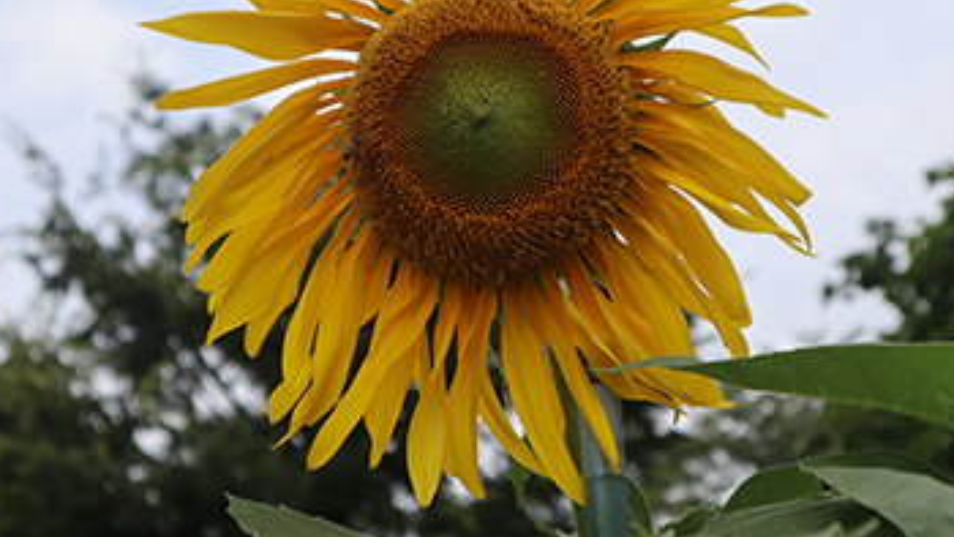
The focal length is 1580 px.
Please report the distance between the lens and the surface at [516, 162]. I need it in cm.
~66.5 centimeters.
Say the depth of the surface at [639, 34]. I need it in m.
~0.649 meters.
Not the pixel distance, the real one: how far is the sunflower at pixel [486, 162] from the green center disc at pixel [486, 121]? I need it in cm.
~1.7 centimeters.
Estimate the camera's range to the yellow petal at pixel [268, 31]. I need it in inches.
~25.2 inches.
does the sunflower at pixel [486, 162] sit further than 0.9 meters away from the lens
No.
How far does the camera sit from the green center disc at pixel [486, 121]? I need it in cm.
~66.7 centimeters.
